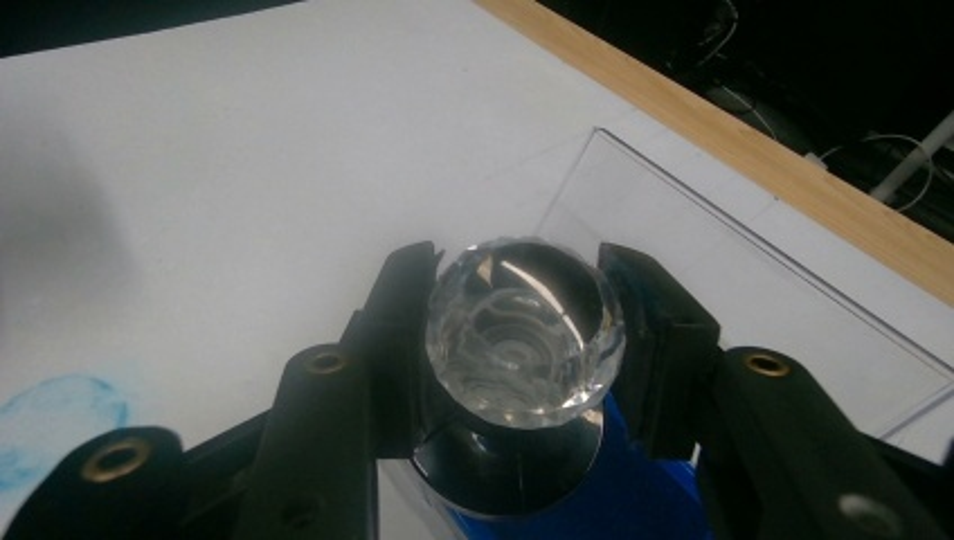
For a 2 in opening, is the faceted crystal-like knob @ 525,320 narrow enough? yes
